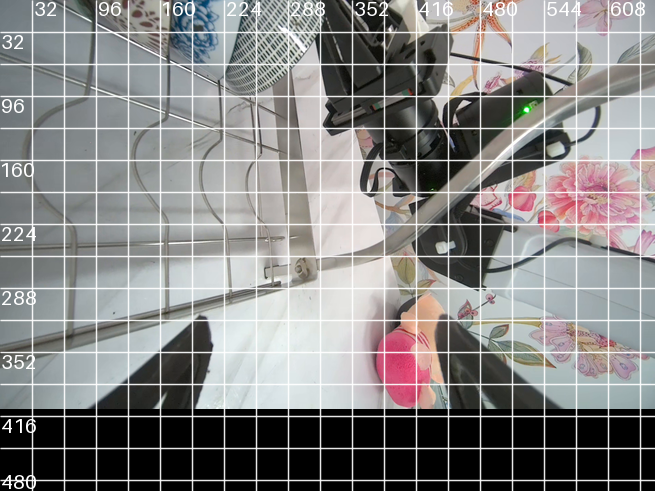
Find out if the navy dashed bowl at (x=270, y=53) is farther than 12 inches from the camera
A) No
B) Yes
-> A) No
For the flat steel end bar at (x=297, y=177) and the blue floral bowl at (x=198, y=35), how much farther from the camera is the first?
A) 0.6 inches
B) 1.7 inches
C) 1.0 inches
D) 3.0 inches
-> D) 3.0 inches
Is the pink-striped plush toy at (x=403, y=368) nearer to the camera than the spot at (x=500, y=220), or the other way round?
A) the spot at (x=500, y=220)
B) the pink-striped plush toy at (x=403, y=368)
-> A) the spot at (x=500, y=220)
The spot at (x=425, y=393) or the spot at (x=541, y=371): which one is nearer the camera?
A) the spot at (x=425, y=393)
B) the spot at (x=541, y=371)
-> A) the spot at (x=425, y=393)
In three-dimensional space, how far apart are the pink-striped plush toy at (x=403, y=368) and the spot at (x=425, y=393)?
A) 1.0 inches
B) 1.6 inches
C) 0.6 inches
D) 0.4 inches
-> B) 1.6 inches
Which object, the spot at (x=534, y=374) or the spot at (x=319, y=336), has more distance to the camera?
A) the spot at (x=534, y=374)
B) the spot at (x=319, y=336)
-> A) the spot at (x=534, y=374)
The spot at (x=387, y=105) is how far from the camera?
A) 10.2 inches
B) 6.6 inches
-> B) 6.6 inches
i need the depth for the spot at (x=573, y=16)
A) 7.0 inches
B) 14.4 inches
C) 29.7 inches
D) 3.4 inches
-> B) 14.4 inches
